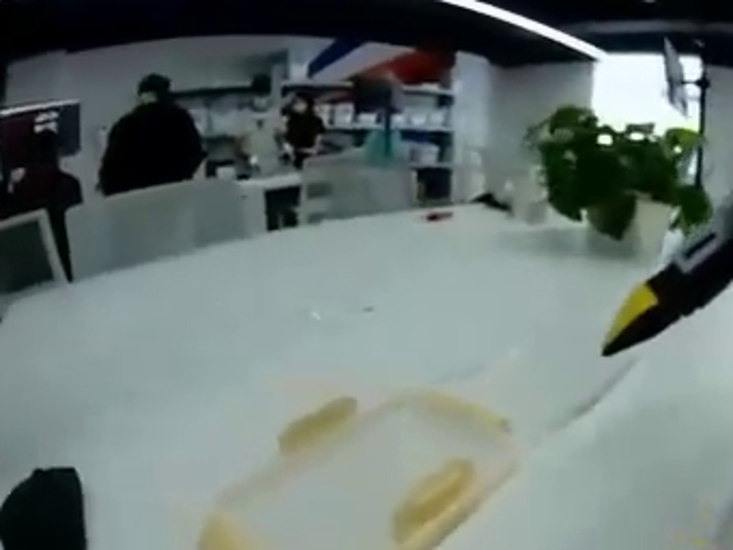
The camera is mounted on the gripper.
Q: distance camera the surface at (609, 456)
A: around 0.243 m
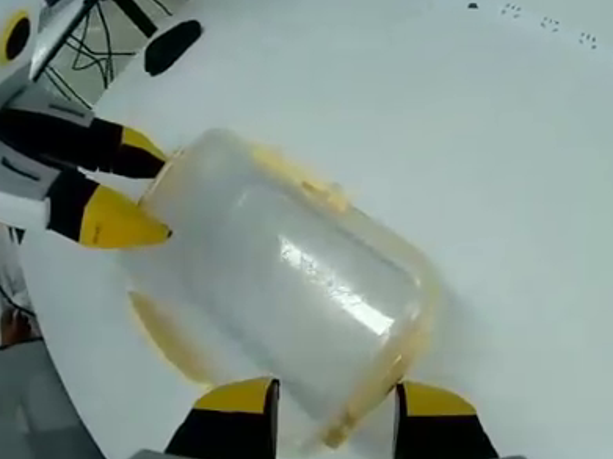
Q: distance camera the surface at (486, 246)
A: around 0.181 m
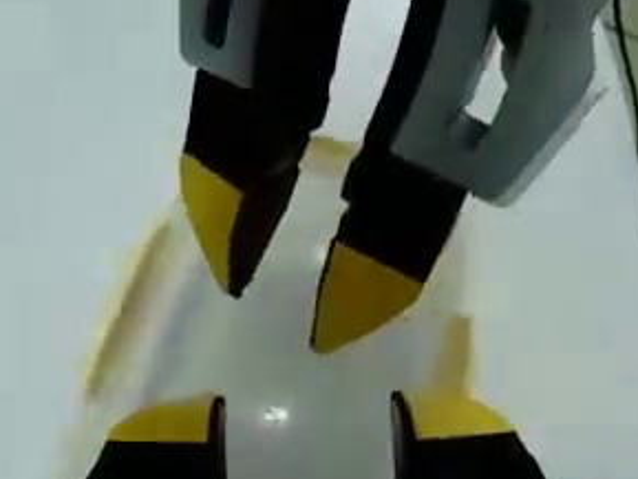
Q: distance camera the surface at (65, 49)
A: around 0.281 m
